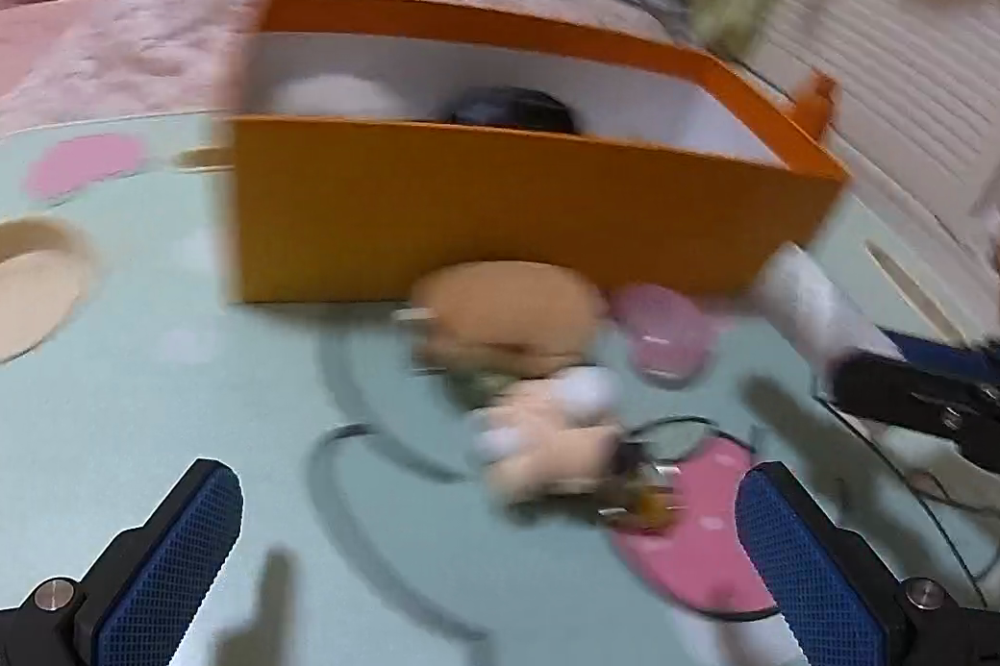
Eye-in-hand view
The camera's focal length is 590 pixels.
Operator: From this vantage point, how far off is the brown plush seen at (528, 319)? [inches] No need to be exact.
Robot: 6
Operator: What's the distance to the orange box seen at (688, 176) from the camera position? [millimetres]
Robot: 186
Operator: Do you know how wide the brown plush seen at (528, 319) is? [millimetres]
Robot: 33
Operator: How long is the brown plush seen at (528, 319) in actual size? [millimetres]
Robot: 52
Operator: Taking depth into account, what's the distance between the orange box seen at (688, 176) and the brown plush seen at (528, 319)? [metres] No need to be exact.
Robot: 0.08
